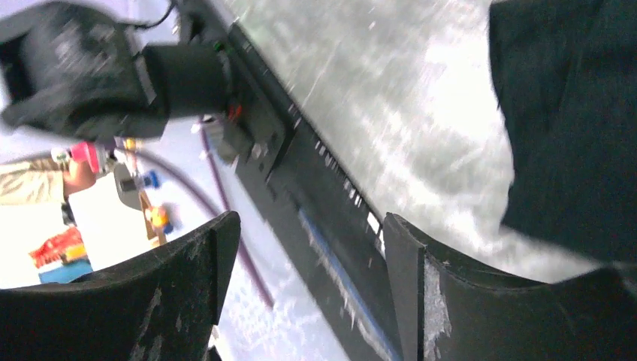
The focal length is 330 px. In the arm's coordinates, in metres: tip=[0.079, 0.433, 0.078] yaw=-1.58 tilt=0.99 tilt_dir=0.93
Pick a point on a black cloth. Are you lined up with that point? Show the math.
Black cloth: at (563, 47)
Where the gripper would land, going straight down: (403, 186)
Offset right in the image: about 0.065 m
Offset up in the image: about 0.074 m
Image right, in the arm's axes = (cos(yaw), sin(yaw)) = (cos(-1.58), sin(-1.58)) = (-0.009, -1.000)
Image up, in the arm's axes = (-sin(yaw), cos(yaw)) = (1.000, -0.009)
Move = offset right * image right + offset up * image up = 0.065 * (-0.009, -1.000) + 0.074 * (1.000, -0.009) = (0.073, -0.066) m
New position = tip + move = (0.079, 0.433) + (0.073, -0.066) = (0.152, 0.367) m
Distance to move = sqrt(0.073^2 + (-0.066)^2) = 0.098 m
Lined up (within 0.02 m)? 0.098 >= 0.02, so no
